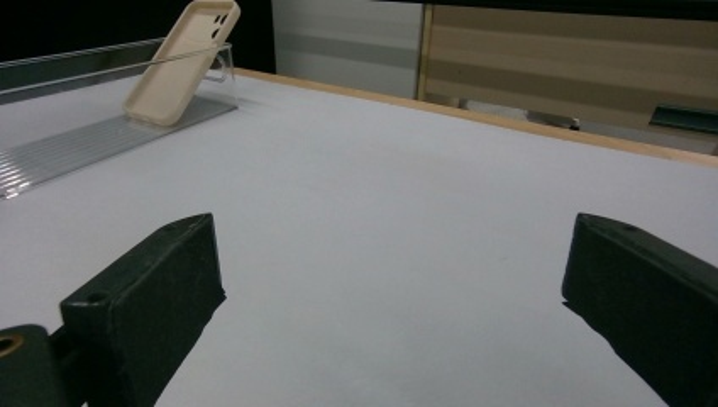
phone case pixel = (183, 63)
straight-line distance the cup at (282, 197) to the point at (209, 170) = Not visible.
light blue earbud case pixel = Not visible.
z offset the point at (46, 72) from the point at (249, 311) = 6.0 inches.
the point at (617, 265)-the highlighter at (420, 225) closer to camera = Not visible.
